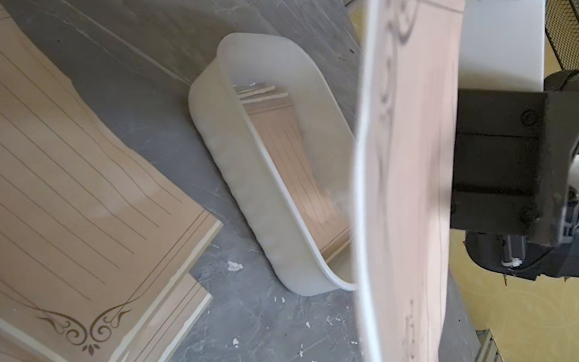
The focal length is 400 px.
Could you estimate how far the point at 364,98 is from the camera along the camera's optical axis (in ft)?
0.21

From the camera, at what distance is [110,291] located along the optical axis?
0.26m

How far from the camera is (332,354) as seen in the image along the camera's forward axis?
0.39 meters

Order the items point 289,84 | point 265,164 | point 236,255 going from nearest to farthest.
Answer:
1. point 265,164
2. point 236,255
3. point 289,84

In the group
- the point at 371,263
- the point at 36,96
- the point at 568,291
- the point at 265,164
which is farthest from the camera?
the point at 568,291

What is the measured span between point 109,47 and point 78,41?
0.02m

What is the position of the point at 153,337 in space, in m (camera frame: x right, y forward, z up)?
(-0.083, 0.285, -0.096)

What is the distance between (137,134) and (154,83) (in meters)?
0.06

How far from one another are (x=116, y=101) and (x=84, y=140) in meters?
0.07

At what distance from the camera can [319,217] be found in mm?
458

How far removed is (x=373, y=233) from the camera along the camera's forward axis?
0.07 m

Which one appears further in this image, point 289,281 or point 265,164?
point 289,281

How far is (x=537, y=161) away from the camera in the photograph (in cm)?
14.0

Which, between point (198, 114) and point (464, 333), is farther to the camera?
point (464, 333)

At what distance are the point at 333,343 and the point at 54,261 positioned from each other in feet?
0.83

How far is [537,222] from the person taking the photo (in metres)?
0.13

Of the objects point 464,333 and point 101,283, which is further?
point 464,333

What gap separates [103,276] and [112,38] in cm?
19.0

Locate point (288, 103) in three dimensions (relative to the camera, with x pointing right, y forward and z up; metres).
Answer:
(0.004, 0.487, 0.085)

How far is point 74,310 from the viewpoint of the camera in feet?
0.80

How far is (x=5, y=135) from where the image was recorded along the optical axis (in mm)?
263

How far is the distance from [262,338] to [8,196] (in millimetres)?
190

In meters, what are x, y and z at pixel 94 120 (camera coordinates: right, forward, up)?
(-0.118, 0.297, 0.035)
